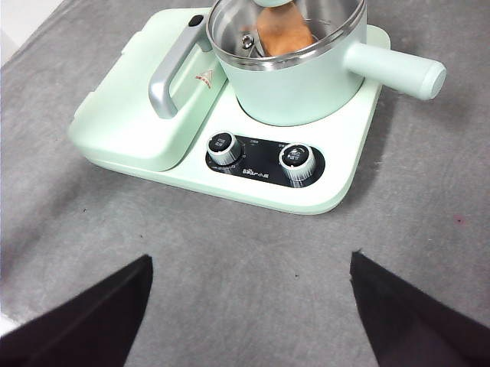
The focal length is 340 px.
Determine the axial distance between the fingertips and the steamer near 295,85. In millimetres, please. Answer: Approx. 231 millimetres.
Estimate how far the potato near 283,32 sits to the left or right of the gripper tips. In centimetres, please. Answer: From here, 3.1 centimetres to the right.
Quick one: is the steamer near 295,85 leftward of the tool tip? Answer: nope
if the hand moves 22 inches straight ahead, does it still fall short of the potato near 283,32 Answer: nope
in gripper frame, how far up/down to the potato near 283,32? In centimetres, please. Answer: The gripper should go 8.6 centimetres up.
